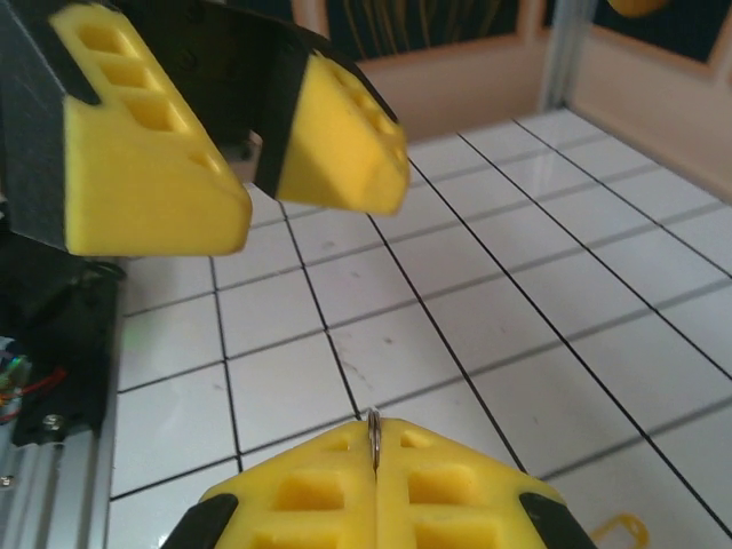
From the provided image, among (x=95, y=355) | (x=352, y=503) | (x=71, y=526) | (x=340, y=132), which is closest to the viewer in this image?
(x=352, y=503)

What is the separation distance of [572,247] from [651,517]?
0.929 ft

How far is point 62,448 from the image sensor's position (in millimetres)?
373

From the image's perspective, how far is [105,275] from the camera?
0.499m

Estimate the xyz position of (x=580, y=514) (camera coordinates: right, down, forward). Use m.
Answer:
(0.148, 0.161, 0.307)

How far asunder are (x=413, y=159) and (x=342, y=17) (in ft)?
0.715

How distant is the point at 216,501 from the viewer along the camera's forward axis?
0.205 feet

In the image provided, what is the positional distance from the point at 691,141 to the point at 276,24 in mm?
655

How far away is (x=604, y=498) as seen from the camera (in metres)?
0.313

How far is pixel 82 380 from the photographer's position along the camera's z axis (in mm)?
409

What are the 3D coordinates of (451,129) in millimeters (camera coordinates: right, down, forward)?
(148, -258, 779)

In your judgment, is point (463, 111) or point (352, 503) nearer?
point (352, 503)

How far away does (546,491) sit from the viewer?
2.50 inches

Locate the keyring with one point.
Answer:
[374,430]

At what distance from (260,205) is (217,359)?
0.255 m

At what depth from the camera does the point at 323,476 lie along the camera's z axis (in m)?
0.070

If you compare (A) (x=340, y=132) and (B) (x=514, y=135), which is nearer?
(A) (x=340, y=132)

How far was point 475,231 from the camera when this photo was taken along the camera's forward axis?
537 mm
